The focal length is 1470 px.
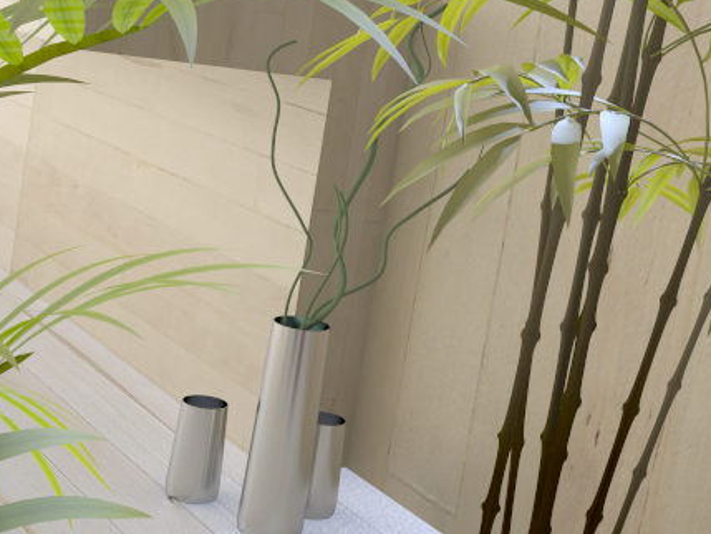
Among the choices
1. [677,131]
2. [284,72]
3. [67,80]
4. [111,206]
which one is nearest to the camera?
[67,80]

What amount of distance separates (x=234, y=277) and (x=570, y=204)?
1574mm

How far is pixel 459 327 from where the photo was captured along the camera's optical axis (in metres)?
2.08

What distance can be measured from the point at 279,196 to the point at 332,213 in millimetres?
107

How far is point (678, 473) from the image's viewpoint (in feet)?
5.63

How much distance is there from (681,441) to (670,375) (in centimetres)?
8

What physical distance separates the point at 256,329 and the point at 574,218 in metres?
0.63

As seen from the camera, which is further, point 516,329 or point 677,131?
point 516,329

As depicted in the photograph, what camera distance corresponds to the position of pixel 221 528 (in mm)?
2008

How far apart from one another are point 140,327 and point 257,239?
45cm

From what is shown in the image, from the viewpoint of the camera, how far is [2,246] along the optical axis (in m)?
3.29

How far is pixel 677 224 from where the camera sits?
1726 millimetres

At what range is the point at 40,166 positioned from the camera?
3121mm

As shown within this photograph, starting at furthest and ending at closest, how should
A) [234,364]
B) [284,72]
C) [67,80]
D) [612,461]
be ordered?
[234,364]
[284,72]
[612,461]
[67,80]

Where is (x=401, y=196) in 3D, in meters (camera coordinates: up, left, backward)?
(0.11, -0.07, -2.22)

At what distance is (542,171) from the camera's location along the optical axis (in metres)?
1.94

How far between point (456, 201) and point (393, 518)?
4.45ft

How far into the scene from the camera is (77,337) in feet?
9.30

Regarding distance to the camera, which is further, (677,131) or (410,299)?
(410,299)

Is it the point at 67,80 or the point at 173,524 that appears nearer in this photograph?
the point at 67,80

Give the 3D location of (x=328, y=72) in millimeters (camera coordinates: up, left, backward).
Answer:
(285, 38, -2135)

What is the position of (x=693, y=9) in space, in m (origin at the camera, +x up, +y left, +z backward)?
(0.31, -0.40, -1.71)

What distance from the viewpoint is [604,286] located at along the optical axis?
1.83 m
